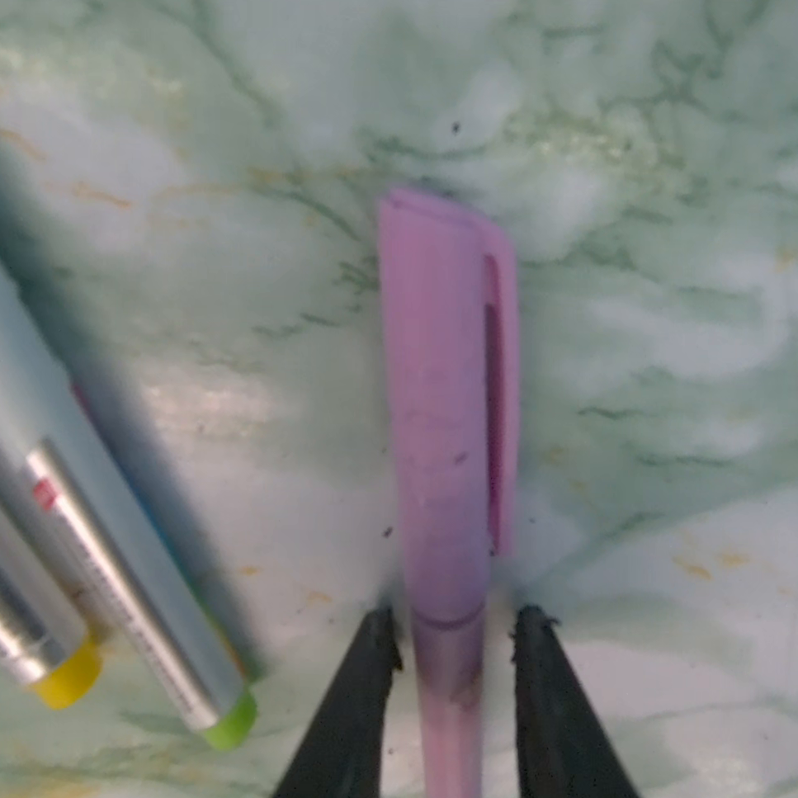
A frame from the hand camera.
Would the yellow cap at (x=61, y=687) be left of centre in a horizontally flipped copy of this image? No.
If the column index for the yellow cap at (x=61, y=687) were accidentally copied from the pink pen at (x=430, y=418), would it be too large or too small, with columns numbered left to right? Too large.
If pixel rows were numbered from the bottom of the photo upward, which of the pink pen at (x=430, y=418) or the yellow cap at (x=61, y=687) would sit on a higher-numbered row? The pink pen.
